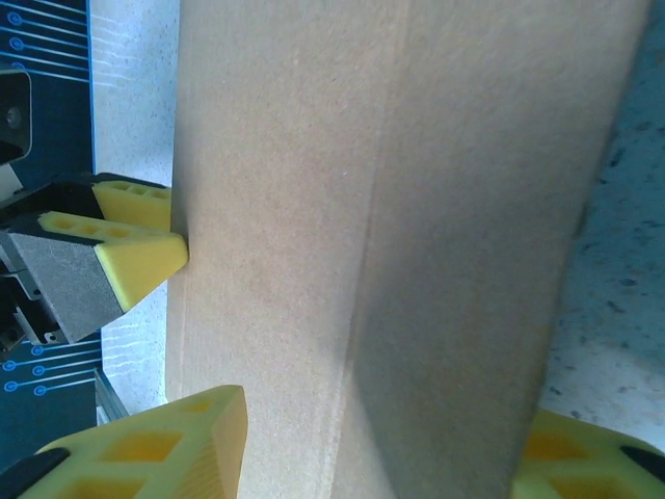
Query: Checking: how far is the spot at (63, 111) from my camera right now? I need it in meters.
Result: Approximately 0.683 meters
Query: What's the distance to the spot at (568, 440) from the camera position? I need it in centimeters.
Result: Approximately 6.6 centimeters
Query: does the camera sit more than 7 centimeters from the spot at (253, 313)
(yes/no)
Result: Yes
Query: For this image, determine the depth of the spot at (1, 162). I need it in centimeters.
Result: Approximately 19.0 centimeters
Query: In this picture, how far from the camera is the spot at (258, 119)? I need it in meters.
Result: Approximately 0.137 meters
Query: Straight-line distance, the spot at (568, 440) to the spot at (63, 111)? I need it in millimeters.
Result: Approximately 838 millimeters
